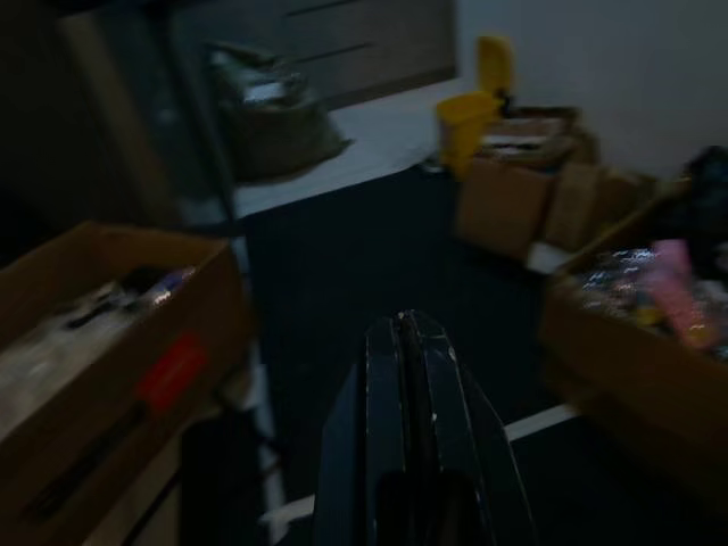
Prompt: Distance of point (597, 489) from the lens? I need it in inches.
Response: 32.7 in

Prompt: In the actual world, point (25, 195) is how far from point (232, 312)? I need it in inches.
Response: 19.4 in

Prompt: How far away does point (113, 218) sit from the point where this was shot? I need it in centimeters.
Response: 90.3 cm

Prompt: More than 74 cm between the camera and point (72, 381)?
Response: no

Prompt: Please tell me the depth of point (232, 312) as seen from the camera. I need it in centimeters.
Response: 68.9 cm

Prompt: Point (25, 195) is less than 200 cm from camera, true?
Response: yes

